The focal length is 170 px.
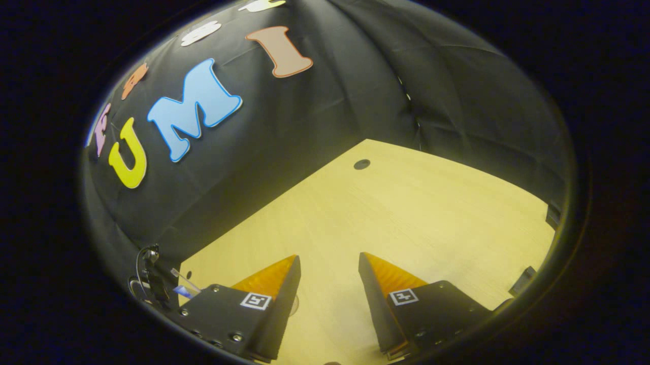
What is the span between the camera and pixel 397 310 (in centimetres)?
5.6

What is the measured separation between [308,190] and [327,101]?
0.327 metres

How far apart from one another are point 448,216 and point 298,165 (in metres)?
0.453

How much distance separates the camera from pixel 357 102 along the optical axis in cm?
46.4

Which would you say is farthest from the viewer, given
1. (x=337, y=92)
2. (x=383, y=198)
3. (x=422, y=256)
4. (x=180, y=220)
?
(x=180, y=220)

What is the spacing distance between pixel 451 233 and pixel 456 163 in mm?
210

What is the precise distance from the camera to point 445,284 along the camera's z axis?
0.215ft

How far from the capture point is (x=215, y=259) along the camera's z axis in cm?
42.5

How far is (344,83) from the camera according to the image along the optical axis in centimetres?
41.3

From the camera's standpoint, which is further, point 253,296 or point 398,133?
point 398,133

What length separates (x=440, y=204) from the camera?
24.6 cm

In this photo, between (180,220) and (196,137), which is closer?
(196,137)

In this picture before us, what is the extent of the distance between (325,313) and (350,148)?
556 mm

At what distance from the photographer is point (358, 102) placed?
1.529 ft

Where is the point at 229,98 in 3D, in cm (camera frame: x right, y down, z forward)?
(-25.2, -31.3, 33.2)

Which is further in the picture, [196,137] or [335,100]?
[335,100]

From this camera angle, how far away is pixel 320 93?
0.418m

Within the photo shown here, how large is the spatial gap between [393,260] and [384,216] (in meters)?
0.103

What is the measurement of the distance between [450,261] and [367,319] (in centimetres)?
14.8

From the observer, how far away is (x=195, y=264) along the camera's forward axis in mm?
453

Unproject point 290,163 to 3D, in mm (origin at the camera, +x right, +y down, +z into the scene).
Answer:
(-96, -125, 519)

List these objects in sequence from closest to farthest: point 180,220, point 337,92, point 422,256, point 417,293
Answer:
point 417,293 < point 422,256 < point 337,92 < point 180,220

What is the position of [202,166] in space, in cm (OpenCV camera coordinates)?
(-37.2, -11.5, 42.1)
